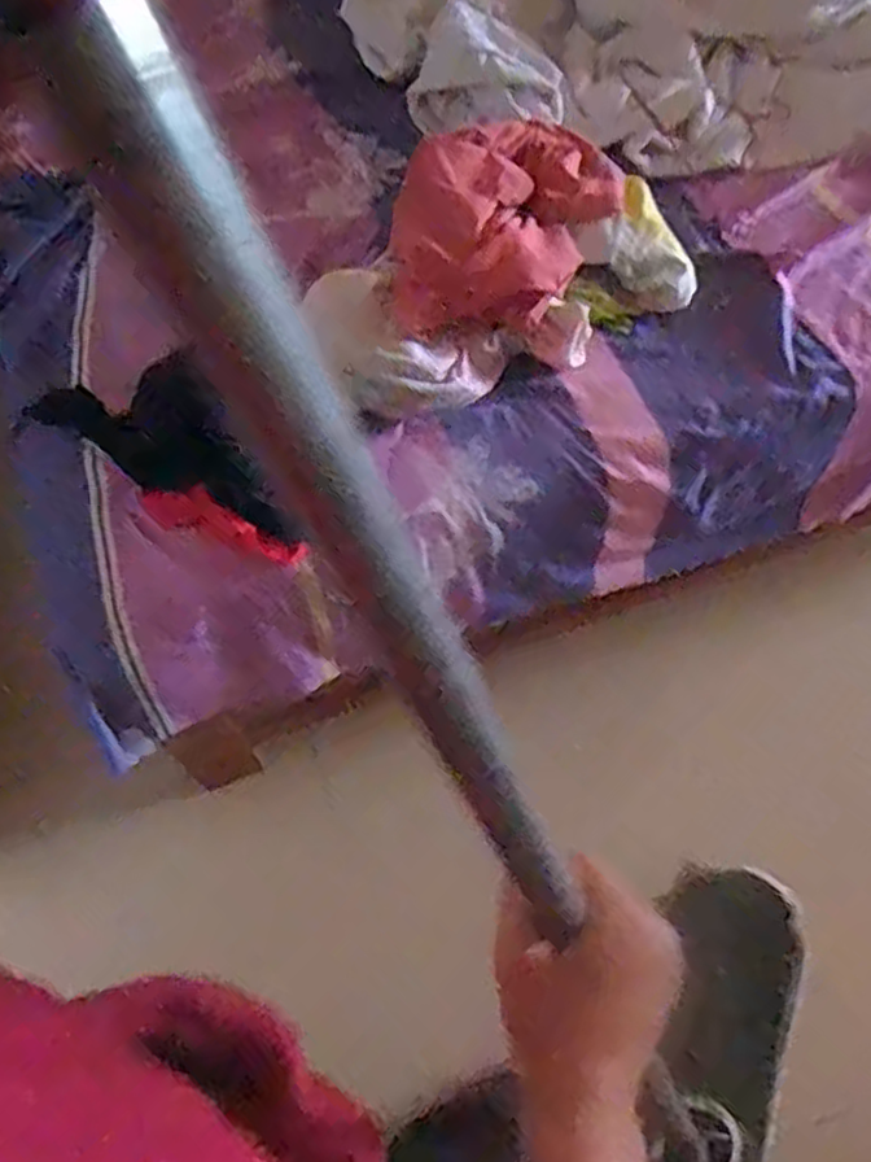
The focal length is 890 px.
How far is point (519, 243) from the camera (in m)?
0.987
